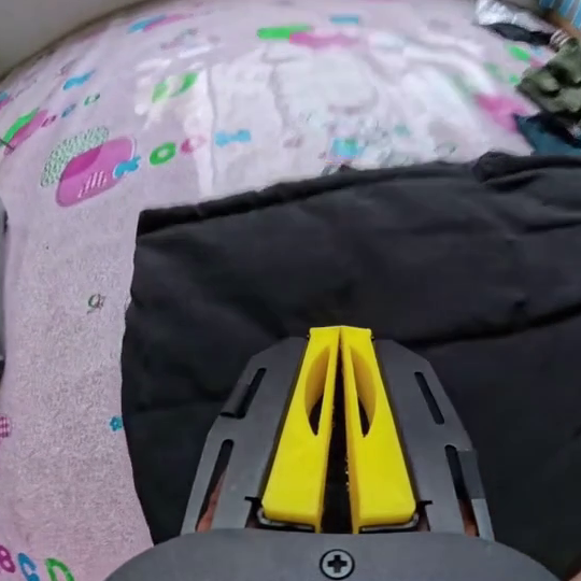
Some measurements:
The camera sees pixel 130,116 at a depth of 51.7 cm.
The camera sees pixel 241,246 at a depth of 25.5 cm.
The camera sees pixel 288,289 at a depth of 22.8 cm.
The camera sees pixel 207,348 at a depth of 21.0 cm.
The camera sees pixel 85,269 at a depth of 36.8 cm.
The camera sees pixel 268,253 at a depth of 24.8 cm.
The actual distance between pixel 85,269 and pixel 207,348 is close to 28.2 cm.
